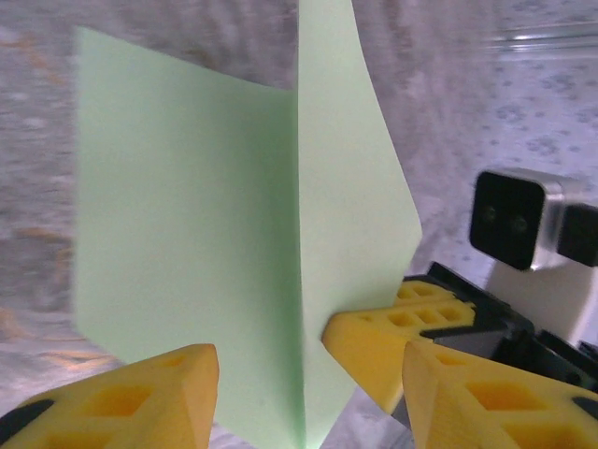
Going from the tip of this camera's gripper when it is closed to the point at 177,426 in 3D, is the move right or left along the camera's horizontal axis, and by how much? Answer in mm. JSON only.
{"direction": "left", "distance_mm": 25}

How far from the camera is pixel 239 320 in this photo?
0.166m

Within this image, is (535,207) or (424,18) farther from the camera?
(424,18)

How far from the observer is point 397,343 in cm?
13.6

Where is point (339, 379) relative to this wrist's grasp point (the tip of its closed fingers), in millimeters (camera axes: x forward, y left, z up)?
(72, -15, -34)

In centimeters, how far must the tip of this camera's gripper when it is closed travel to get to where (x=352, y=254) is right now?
5.8

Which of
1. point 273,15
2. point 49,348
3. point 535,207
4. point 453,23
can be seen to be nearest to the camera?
point 49,348

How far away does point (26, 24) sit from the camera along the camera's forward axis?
0.100 meters

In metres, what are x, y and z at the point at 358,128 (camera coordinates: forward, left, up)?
(0.128, -0.019, 0.034)

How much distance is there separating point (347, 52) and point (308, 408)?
147 mm

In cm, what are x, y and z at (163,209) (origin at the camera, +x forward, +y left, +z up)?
(14.4, 5.5, 0.6)

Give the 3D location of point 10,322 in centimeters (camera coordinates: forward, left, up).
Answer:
(11.2, 9.0, -3.0)

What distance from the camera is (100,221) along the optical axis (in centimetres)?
12.8

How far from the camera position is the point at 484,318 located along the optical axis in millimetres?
153

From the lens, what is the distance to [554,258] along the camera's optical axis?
159mm

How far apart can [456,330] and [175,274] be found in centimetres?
11.6

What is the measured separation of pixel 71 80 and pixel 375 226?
113 mm

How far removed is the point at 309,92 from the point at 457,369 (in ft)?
0.292

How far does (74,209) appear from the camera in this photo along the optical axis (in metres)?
0.120

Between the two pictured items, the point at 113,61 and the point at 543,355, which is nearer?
the point at 113,61

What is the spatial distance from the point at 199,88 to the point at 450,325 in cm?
14.0

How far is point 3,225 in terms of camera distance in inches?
4.13

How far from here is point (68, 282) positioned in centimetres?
12.3

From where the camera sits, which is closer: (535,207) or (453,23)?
(535,207)

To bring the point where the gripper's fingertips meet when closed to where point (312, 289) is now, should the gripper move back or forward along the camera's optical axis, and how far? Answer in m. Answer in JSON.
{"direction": "forward", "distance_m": 0.051}

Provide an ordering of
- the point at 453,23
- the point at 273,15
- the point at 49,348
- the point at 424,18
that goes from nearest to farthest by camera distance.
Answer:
1. the point at 49,348
2. the point at 273,15
3. the point at 424,18
4. the point at 453,23

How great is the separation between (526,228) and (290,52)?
0.468 ft
